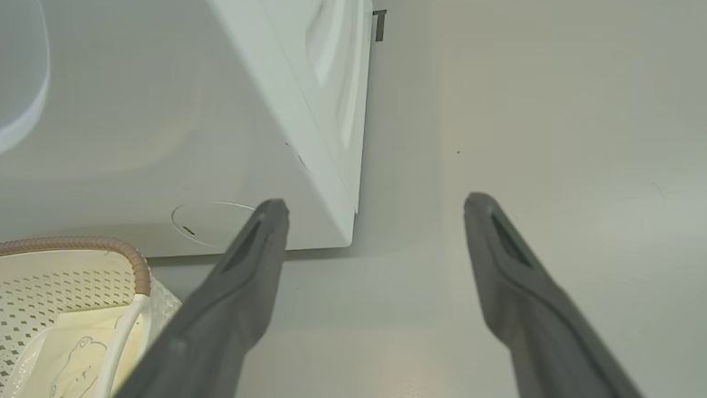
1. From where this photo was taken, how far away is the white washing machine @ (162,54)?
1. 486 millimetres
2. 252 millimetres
2.
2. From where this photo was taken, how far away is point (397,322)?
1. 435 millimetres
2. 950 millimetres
1.
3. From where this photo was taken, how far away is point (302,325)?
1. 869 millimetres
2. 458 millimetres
2.
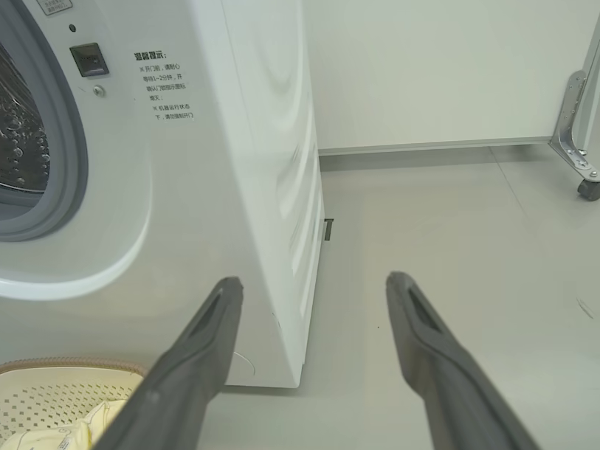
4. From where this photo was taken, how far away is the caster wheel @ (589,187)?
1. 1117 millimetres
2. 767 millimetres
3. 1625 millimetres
2.
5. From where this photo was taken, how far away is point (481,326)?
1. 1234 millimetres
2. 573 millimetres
2.
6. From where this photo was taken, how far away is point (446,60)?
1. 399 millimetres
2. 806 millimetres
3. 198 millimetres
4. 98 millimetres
2.
